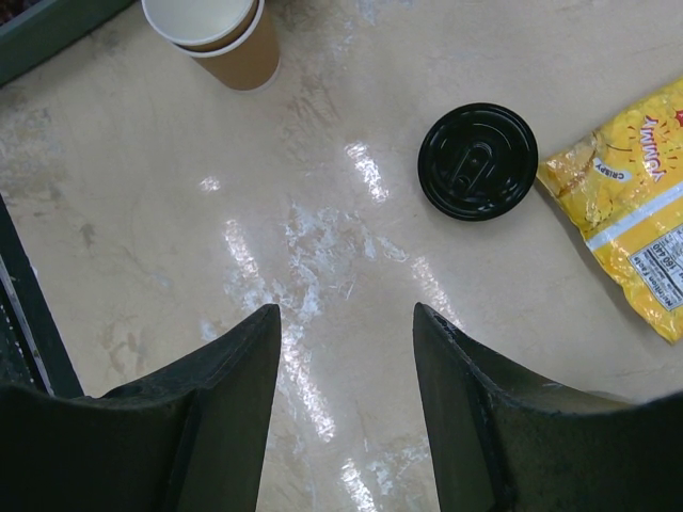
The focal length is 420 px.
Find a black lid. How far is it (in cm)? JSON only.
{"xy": [477, 164], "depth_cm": 33.6}
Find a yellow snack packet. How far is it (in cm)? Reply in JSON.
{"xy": [617, 181], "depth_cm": 33.1}
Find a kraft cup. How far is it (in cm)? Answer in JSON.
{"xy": [248, 64], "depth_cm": 35.2}
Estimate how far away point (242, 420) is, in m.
0.096
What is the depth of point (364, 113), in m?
0.389
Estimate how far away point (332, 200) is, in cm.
38.6
